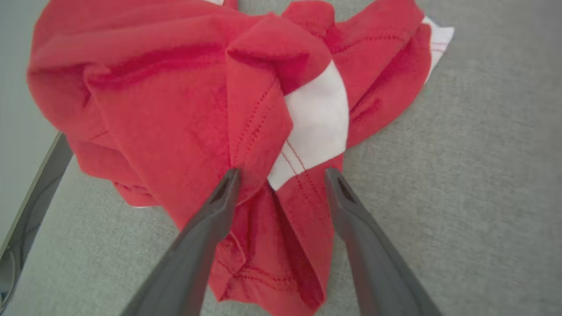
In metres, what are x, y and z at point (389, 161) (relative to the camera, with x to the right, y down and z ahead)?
(0.054, 0.005, 0.105)

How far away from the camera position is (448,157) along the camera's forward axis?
0.099 m

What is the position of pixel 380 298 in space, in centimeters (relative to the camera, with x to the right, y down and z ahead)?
(2.6, 3.8, 5.5)

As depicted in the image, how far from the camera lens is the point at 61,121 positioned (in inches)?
3.90

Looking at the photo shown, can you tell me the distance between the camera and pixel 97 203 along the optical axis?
14.8cm

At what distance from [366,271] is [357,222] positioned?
0.049 ft

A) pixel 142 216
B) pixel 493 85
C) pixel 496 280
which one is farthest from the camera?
pixel 142 216

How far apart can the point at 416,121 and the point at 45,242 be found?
265 mm

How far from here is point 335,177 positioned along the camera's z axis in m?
0.091

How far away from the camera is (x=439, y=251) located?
0.294 feet

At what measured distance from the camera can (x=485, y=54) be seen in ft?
0.365

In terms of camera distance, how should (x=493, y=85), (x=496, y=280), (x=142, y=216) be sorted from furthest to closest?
(x=142, y=216)
(x=493, y=85)
(x=496, y=280)

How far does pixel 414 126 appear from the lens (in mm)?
107

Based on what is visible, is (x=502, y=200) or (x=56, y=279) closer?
(x=502, y=200)

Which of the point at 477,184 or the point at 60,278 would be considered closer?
the point at 477,184

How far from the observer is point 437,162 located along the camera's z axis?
3.92 inches

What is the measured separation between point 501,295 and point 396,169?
6.4cm

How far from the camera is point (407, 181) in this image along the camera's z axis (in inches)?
3.94

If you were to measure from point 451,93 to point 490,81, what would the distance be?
21mm

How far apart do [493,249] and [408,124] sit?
6.4cm

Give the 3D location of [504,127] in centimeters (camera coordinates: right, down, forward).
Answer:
(10.9, -1.2, 9.8)

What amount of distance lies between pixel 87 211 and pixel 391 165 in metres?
0.200

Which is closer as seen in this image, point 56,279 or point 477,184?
point 477,184
